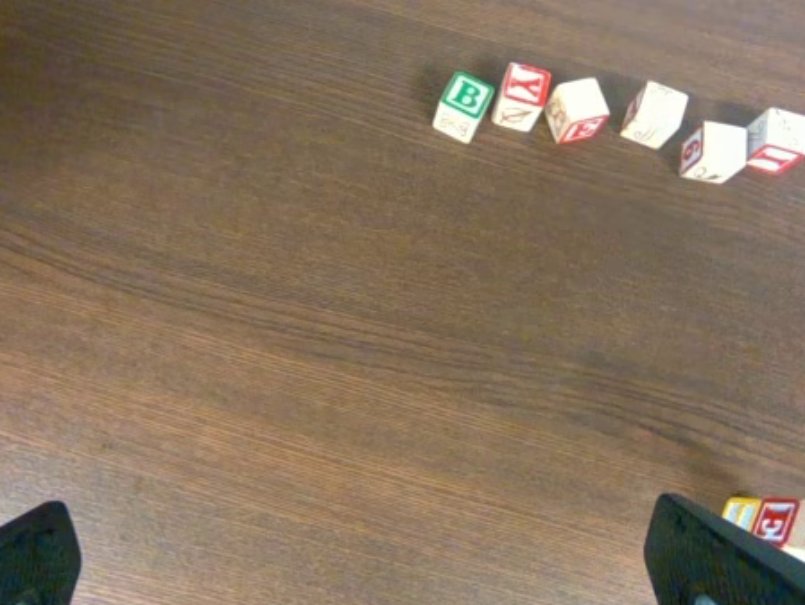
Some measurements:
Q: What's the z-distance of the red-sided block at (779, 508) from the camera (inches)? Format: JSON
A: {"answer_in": 13}
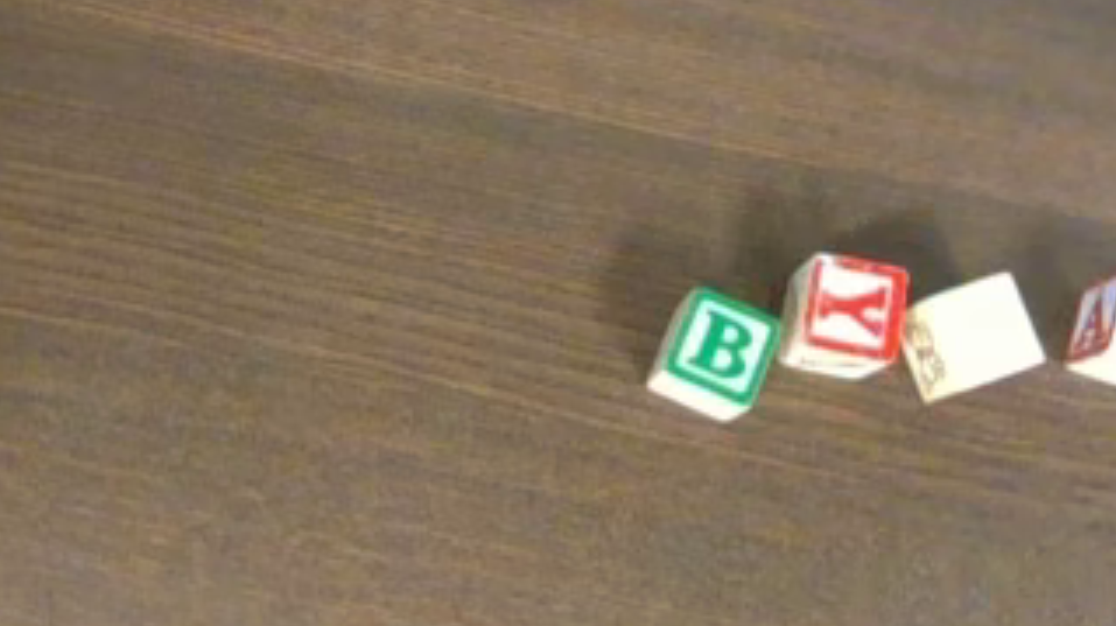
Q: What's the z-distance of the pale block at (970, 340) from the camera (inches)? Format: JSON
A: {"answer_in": 14}
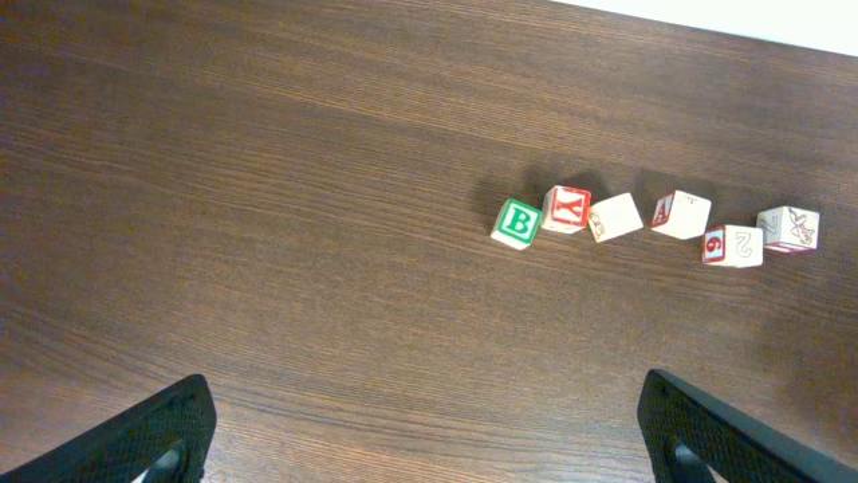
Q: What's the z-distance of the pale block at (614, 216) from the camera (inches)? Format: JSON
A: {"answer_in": 14}
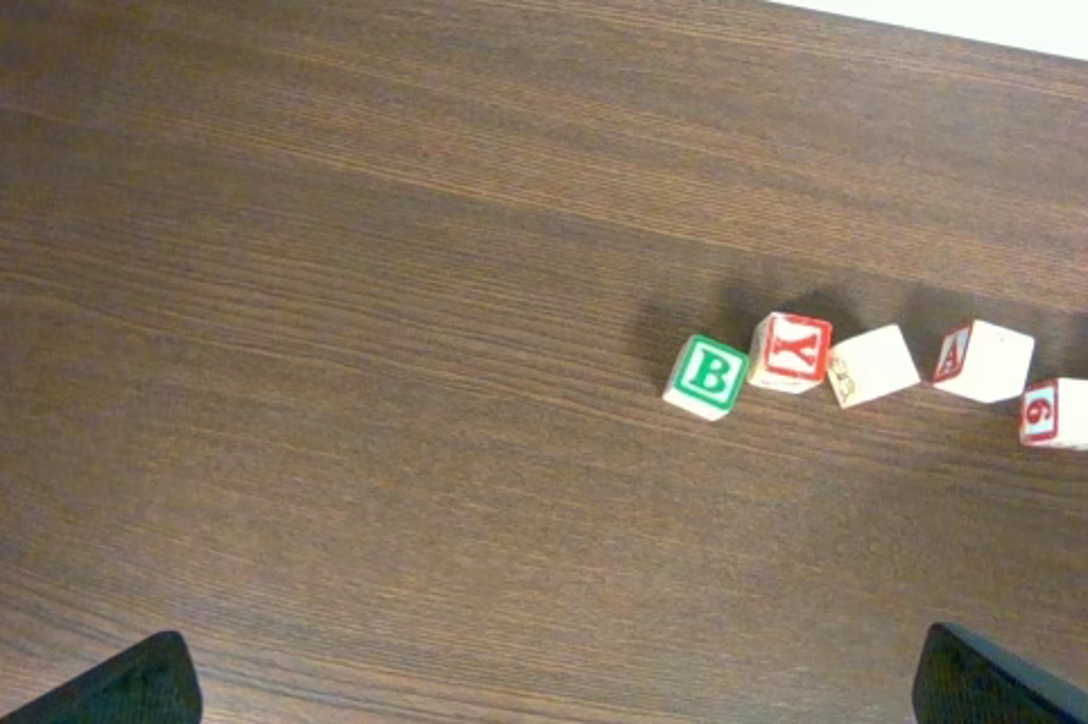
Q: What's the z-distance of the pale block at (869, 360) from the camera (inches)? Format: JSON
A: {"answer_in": 14}
